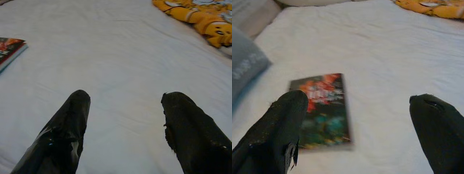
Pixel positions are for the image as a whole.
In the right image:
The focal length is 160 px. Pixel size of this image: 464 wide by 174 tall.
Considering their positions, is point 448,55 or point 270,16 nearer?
point 448,55

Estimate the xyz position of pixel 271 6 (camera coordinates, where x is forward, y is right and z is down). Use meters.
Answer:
(0.944, -0.447, -0.471)

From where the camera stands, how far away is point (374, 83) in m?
0.443

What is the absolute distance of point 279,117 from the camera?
6.7 centimetres

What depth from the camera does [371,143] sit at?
30.8 cm

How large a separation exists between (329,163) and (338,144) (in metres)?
0.037

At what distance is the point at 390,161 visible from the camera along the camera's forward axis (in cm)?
28.5

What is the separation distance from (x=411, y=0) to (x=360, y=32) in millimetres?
482

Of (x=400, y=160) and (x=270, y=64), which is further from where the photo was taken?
(x=270, y=64)

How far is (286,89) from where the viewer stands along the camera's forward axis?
16.86 inches

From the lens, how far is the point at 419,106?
0.089 m

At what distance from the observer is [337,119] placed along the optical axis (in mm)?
335

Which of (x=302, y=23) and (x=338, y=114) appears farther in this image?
(x=302, y=23)

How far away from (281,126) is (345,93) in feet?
1.151

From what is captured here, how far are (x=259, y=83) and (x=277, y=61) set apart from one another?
11.7cm

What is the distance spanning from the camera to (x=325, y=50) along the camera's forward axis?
59.4 cm

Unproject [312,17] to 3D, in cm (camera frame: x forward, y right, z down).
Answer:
(88.6, -19.1, -37.9)

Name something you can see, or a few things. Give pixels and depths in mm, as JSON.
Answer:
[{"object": "book", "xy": [322, 109], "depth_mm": 356}]
